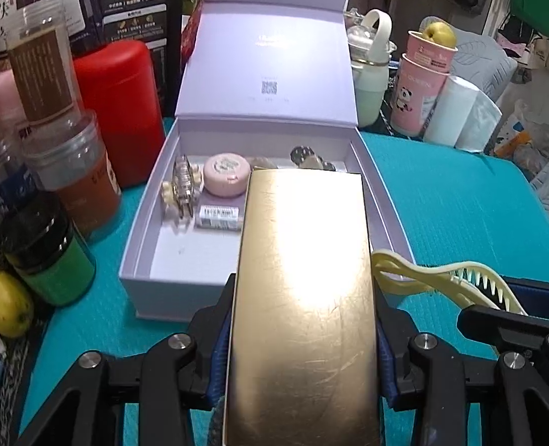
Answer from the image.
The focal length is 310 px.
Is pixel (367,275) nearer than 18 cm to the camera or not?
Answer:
yes
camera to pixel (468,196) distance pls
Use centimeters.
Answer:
~37.2 cm
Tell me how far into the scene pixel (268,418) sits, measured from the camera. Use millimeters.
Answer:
~75 mm
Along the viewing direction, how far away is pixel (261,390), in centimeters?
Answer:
~7.9 cm
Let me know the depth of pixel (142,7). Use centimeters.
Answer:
~29.6 cm
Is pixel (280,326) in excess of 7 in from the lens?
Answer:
no
